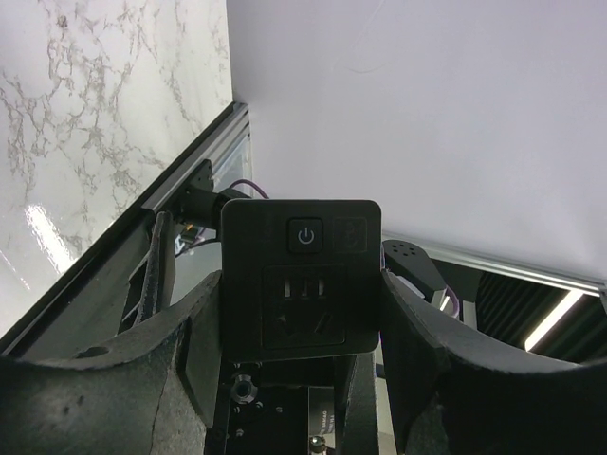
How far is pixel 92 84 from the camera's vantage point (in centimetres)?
38.9

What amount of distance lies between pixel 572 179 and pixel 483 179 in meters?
0.17

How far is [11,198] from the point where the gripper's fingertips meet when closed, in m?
0.33

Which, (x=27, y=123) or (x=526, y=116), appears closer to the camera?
(x=27, y=123)

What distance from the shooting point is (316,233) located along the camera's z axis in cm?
13.2

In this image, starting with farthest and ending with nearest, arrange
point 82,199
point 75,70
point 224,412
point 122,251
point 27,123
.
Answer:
point 122,251 → point 82,199 → point 75,70 → point 27,123 → point 224,412

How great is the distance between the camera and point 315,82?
756 millimetres

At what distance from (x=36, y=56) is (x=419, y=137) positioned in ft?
2.15

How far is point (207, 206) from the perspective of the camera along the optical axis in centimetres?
60.5

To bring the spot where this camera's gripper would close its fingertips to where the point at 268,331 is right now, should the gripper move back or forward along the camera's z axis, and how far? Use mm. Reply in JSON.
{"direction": "back", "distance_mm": 18}

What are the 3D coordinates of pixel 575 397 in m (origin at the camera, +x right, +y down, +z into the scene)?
(0.029, 0.019, 0.041)

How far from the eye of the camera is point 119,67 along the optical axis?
0.42 metres

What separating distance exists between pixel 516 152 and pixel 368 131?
301 millimetres

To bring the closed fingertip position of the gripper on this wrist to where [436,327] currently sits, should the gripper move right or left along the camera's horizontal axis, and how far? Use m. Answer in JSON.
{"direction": "right", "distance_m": 0.032}

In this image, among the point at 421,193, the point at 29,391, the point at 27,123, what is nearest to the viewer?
the point at 29,391

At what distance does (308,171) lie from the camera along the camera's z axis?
908mm

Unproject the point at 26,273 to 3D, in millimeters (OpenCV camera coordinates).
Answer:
(-278, 44, 361)

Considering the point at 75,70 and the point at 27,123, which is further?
the point at 75,70

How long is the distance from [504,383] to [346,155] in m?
0.83

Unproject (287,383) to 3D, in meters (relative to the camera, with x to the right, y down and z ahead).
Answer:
(-0.012, 0.085, 0.203)

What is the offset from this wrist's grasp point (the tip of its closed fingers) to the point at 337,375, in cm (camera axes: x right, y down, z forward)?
(1.6, 5.7, 4.0)

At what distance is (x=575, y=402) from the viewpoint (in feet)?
0.13

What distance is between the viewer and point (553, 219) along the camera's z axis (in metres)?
0.82

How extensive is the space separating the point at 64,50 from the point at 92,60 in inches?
1.37

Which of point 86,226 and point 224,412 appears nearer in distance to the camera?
point 224,412

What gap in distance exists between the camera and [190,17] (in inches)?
21.09

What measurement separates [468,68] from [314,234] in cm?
67.2
